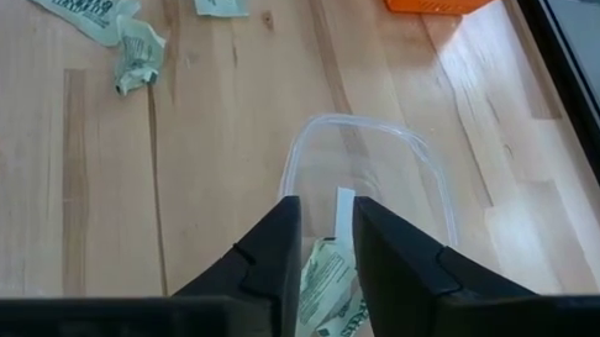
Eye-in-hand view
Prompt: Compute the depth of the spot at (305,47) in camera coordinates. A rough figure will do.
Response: 28 cm.

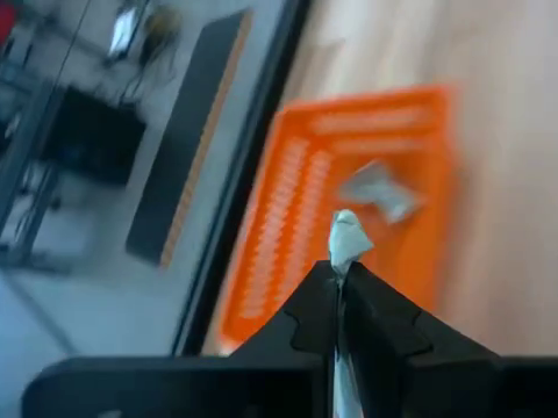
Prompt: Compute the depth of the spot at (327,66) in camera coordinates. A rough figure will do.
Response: 31 cm.

